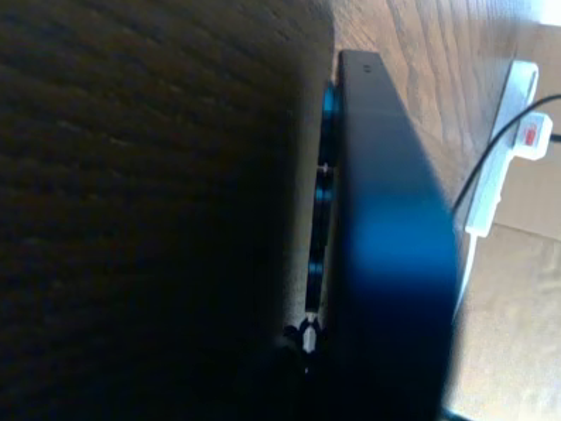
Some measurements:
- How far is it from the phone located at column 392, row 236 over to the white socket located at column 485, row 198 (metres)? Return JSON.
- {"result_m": 0.513}
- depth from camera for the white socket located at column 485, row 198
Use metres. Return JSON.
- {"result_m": 0.504}
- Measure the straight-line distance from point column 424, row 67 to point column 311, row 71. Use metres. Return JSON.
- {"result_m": 0.089}
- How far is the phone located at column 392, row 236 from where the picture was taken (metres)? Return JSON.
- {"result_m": 0.043}
